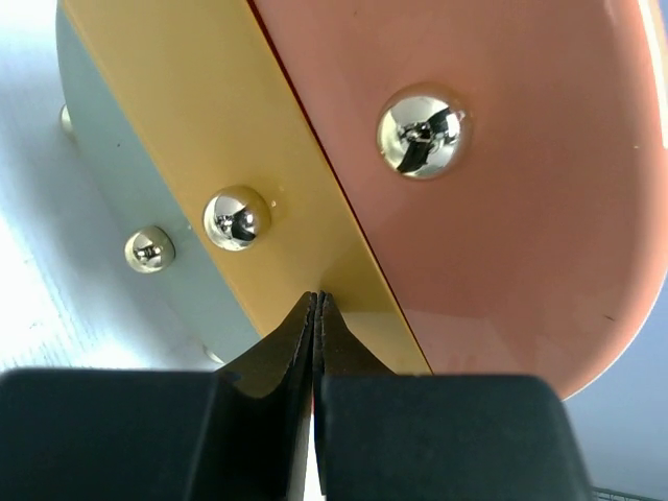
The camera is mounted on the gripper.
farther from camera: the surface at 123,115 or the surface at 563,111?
The surface at 123,115.
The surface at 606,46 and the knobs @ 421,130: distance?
3.5cm.
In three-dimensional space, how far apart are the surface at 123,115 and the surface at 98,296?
11.3cm.
